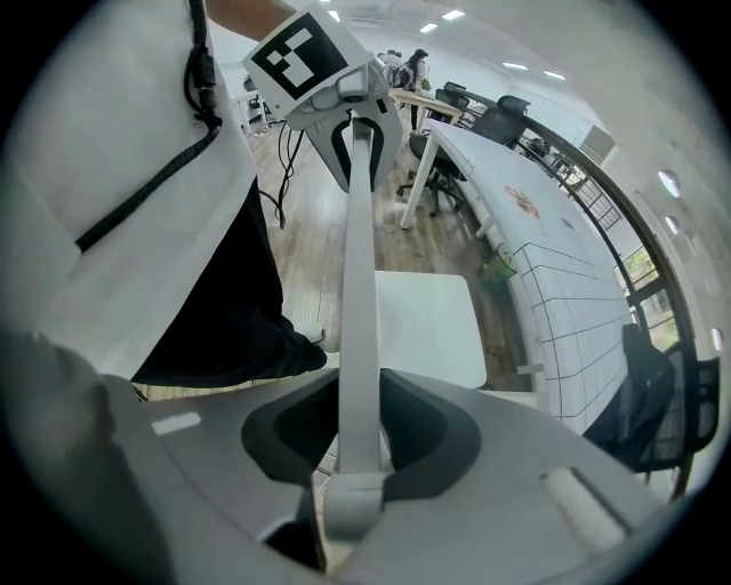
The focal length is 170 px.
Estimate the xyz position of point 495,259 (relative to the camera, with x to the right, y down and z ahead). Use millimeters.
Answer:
(867, -187, 983)

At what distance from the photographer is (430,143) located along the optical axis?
0.705 m

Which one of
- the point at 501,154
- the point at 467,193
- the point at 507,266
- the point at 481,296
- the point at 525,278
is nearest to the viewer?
the point at 525,278

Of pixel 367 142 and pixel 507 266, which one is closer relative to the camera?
pixel 367 142

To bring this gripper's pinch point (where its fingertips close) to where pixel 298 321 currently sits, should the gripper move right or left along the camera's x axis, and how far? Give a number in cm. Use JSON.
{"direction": "left", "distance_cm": 35.8}

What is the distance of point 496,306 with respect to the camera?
1.048 m

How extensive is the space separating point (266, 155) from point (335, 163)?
249.5cm

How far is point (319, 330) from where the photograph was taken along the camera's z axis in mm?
856

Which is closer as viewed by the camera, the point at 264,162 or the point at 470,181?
the point at 470,181

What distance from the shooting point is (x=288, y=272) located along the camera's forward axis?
1.032 meters

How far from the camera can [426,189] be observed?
61.74 inches

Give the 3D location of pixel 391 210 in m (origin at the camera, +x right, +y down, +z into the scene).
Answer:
(0.218, -0.644, 1.357)

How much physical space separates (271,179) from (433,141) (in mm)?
1565

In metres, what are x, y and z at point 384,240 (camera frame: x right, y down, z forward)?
(0.138, -0.340, 1.205)

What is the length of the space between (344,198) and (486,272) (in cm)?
127.2

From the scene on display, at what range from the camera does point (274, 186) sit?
4.632 ft

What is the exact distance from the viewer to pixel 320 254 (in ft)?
3.644

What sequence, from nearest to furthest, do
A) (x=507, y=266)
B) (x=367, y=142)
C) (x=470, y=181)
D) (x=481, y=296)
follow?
(x=367, y=142)
(x=470, y=181)
(x=507, y=266)
(x=481, y=296)

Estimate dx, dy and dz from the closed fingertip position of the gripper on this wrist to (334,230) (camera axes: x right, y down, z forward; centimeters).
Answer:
(-21.9, -47.4, 110.4)

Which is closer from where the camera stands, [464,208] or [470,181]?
[470,181]

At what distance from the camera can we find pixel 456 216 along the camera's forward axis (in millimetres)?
1419

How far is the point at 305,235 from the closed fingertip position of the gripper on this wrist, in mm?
1218

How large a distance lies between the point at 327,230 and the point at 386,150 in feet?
3.645

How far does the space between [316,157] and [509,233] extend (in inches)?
86.53

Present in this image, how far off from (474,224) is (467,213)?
15.6 cm

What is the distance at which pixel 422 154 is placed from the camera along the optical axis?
1.101m

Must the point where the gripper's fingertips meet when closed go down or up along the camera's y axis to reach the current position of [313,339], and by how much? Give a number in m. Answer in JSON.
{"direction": "down", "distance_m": 0.213}
